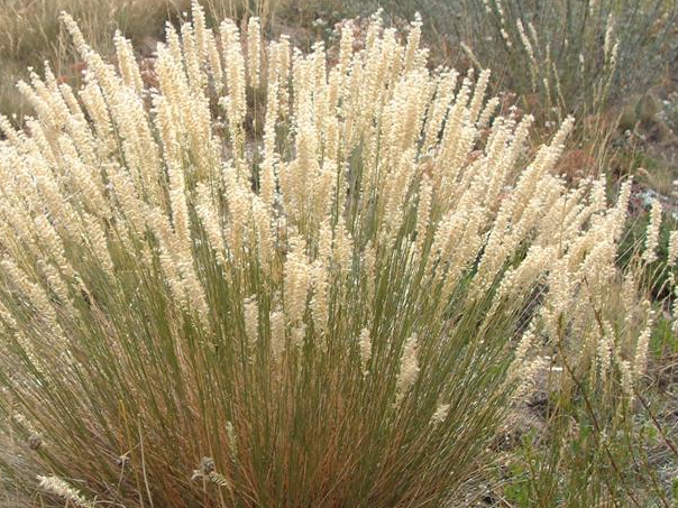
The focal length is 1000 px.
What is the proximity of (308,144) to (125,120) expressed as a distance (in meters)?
0.46

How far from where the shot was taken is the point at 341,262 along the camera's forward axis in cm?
230

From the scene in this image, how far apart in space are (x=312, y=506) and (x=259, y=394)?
34 cm

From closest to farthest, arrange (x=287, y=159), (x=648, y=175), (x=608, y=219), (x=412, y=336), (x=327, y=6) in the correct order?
1. (x=412, y=336)
2. (x=608, y=219)
3. (x=287, y=159)
4. (x=648, y=175)
5. (x=327, y=6)

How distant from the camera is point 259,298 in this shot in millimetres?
2367

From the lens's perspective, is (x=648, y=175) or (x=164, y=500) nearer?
(x=164, y=500)

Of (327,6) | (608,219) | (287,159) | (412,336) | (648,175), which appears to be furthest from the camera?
(327,6)

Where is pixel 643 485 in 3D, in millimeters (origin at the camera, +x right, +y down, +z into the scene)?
(906, 690, 3028)

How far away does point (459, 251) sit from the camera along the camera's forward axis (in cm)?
238

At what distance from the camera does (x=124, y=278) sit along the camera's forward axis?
2404 mm

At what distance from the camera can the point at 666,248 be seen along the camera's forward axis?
5.00 metres

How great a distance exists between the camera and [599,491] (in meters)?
2.60

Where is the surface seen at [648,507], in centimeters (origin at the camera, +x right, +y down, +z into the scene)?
(84, 69, 276)

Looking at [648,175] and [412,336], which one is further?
[648,175]

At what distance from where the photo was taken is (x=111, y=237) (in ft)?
8.07

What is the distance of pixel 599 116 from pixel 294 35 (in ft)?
7.79

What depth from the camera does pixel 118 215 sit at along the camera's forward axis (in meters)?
2.42

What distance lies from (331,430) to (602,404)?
32.3 inches

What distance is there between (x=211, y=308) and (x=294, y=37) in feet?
16.0

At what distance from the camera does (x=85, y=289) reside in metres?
2.44

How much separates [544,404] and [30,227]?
7.49 feet

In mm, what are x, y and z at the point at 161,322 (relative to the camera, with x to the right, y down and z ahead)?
(-421, 162, 2351)

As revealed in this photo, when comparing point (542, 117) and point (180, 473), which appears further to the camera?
point (542, 117)
